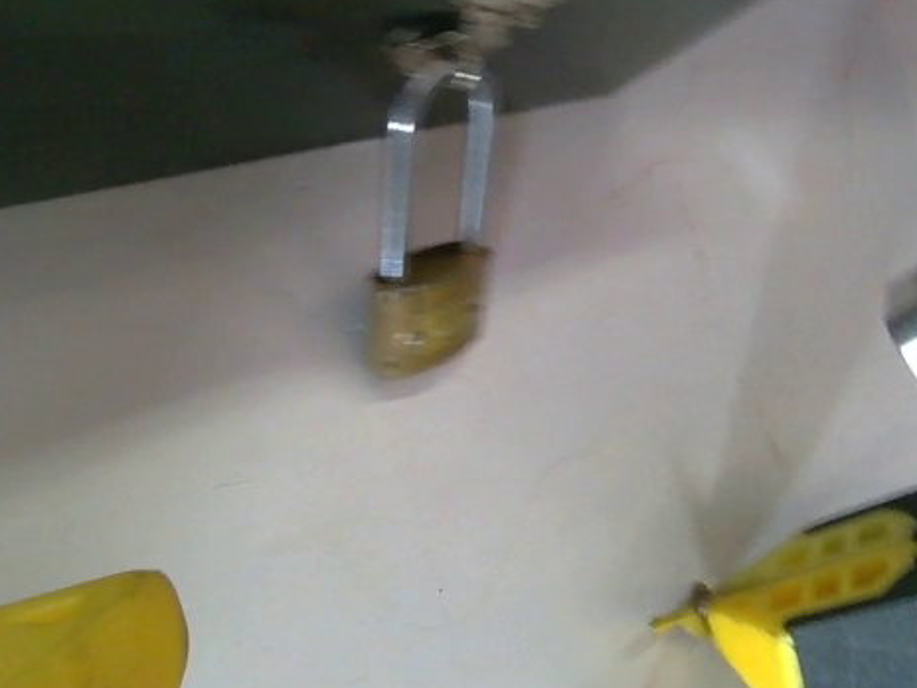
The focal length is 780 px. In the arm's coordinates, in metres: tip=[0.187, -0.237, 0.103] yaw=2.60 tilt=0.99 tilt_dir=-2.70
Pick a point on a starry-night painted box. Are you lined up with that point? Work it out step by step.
Starry-night painted box: pixel (139, 12)
Spot straight below the gripper: (278, 597)
Offset right in the image ≈ -0.053 m
Offset up in the image ≈ 0.069 m
Image right, in the arm's axes = (cos(yaw), sin(yaw)) = (cos(2.60), sin(2.60)) = (-0.857, 0.516)
Image up, in the arm's axes = (-sin(yaw), cos(yaw)) = (-0.516, -0.857)
Move = offset right * image right + offset up * image up = -0.053 * (-0.857, 0.516) + 0.069 * (-0.516, -0.857) = (0.010, -0.086) m
Goal = tip + move = (0.187, -0.237) + (0.010, -0.086) = (0.197, -0.323) m
Length of the move = sqrt(0.010^2 + (-0.086)^2) = 0.087 m
Lined up (within 0.02 m)? 0.087 >= 0.02, so no
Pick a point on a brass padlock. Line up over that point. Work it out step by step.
Brass padlock: pixel (429, 291)
Spot straight below the gripper: (278, 597)
Offset right in the image ≈ 0.017 m
Offset up in the image ≈ 0.063 m
Image right, in the arm's axes = (cos(yaw), sin(yaw)) = (cos(2.60), sin(2.60)) = (-0.857, 0.516)
Image up, in the arm's axes = (-sin(yaw), cos(yaw)) = (-0.516, -0.857)
Move = offset right * image right + offset up * image up = 0.017 * (-0.857, 0.516) + 0.063 * (-0.516, -0.857) = (-0.047, -0.045) m
Goal = tip + move = (0.187, -0.237) + (-0.047, -0.045) = (0.140, -0.282) m
Length of the move = sqrt((-0.047)^2 + (-0.045)^2) = 0.065 m
Lined up before moving (within 0.02 m)? 0.065 >= 0.02, so no
